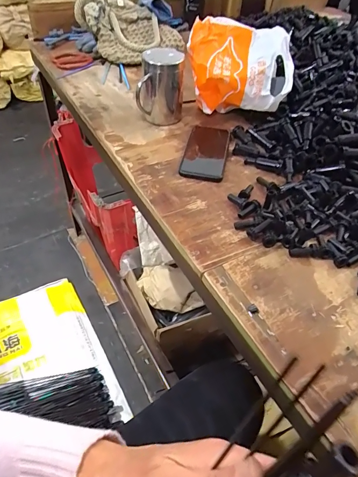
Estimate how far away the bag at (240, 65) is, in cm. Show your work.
Endpoints: (190, 65), (294, 65)
Physical size ~ 19.9 cm
Apparent size = 294 - 190 = 104 px
Focal length ~ 350 px
Distance = focal length * physical size / apparent size = 350 * 19.9 / 104 = 67.0 cm
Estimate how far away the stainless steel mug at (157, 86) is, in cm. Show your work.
Endpoints: (161, 47), (157, 125)
Physical size ~ 14.8 cm
Apparent size = sqrt((161 - 157)**2 + (125 - 47)**2) = 78 px
Distance = focal length * physical size / apparent size = 350 * 14.8 / 78 = 66.4 cm
